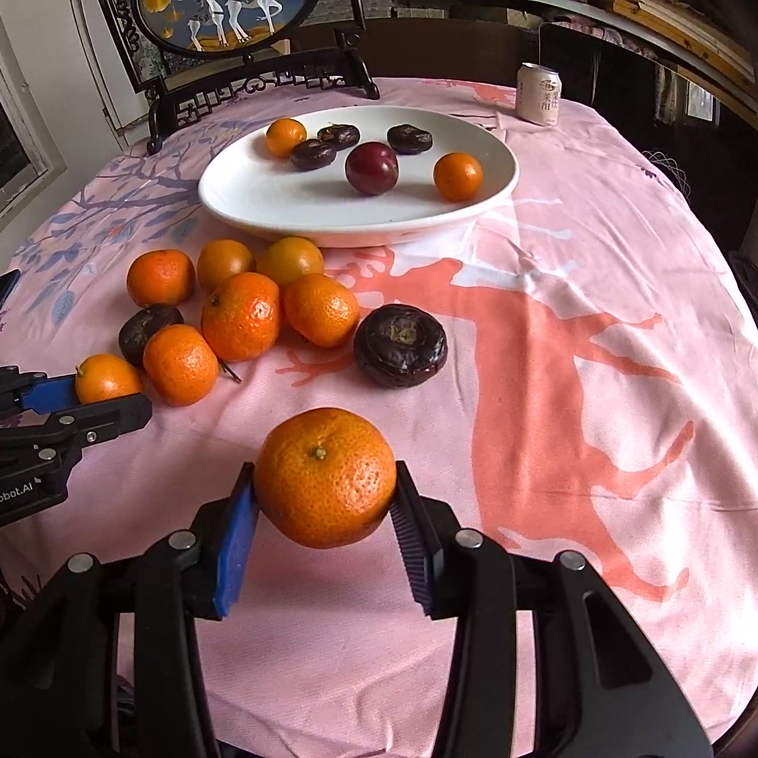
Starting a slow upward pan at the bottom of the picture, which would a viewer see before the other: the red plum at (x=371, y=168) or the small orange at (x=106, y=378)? The small orange.
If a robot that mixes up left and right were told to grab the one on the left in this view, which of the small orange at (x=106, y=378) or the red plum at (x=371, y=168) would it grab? The red plum.
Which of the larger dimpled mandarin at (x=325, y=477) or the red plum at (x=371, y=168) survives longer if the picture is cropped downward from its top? The larger dimpled mandarin.
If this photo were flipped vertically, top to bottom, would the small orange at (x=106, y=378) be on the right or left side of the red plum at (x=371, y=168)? Left.
